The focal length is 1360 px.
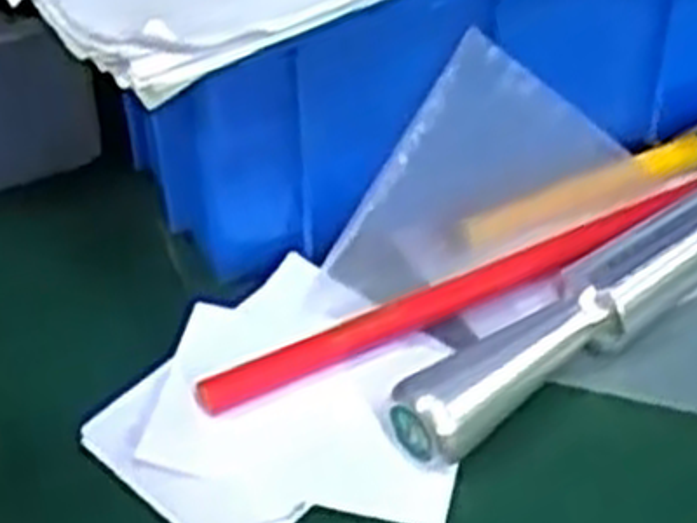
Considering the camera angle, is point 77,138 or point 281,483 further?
point 77,138

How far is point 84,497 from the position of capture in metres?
0.321

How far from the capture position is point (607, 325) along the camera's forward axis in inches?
13.22

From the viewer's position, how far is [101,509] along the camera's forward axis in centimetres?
31.6

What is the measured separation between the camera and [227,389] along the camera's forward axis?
328 millimetres

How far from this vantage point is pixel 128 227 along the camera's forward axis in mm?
384

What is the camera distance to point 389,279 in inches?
13.95

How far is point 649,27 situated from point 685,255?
0.207ft

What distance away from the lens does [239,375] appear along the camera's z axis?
0.330 m

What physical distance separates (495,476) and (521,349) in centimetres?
3.1

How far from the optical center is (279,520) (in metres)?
0.308

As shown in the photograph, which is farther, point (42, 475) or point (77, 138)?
point (77, 138)

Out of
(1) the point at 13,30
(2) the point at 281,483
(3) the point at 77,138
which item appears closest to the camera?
(2) the point at 281,483

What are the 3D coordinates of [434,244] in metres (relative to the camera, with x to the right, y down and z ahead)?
(0.023, -0.004, 0.369)

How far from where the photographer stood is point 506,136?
360mm

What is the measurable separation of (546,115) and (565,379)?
7.4cm

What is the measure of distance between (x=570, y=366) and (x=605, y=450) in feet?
0.074

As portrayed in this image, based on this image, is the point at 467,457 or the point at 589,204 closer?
the point at 467,457

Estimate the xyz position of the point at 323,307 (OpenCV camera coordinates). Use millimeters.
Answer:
(-6, 12, 344)

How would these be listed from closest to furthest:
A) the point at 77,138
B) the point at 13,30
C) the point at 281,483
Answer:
1. the point at 281,483
2. the point at 13,30
3. the point at 77,138

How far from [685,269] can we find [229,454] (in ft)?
0.417

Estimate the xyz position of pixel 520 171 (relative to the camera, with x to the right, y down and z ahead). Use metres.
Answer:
(0.047, -0.024, 0.369)

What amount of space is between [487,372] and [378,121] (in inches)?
2.76
